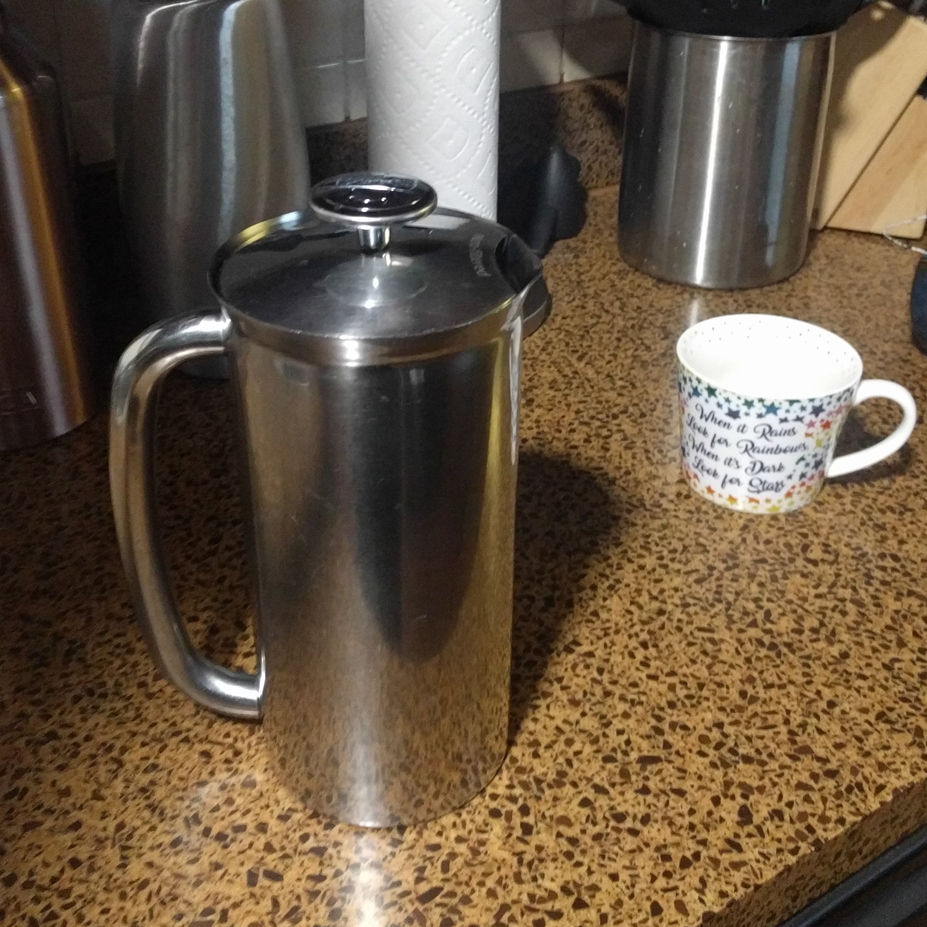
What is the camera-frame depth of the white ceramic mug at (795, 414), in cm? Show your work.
Opposite edges: (680, 413), (916, 413)
Actual size parallel to the image plane ≈ 13.4 cm
Apparent size = 916 - 680 = 236 px
Focal length ≈ 1130 px
Distance = focal length × actual size / apparent size = 1130 × 13.4 / 236 = 64.2 cm
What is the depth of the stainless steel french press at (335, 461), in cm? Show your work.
Opposite edges: (376, 173), (319, 814)
Actual size parallel to the image plane ≈ 23.0 cm
Apparent size = √((376 - 319)² + (814 - 173)²) = 644 px
Distance = focal length × actual size / apparent size = 1130 × 23.0 / 644 = 40.4 cm
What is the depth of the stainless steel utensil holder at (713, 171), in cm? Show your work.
Opposite edges: (726, 36), (726, 289)
Actual size parallel to the image plane ≈ 19.6 cm
Apparent size = 289 - 36 = 253 px
Distance = focal length × actual size / apparent size = 1130 × 19.6 / 253 = 87.5 cm
